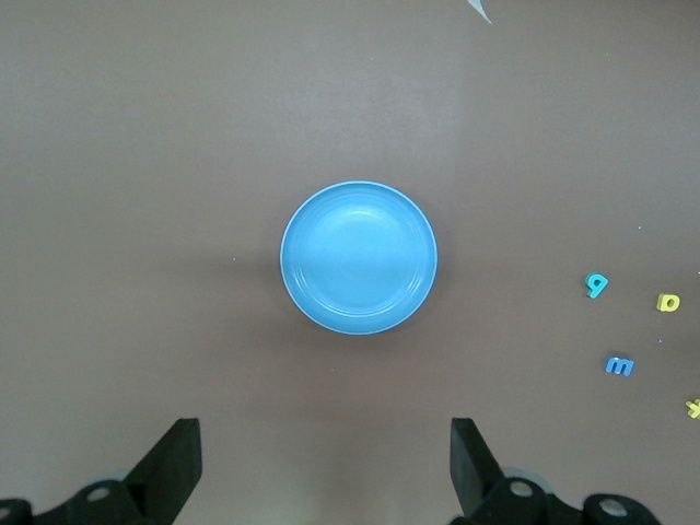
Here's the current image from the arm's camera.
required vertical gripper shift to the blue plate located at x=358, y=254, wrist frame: up: 4 centimetres
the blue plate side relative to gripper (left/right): right
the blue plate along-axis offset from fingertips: 39 centimetres
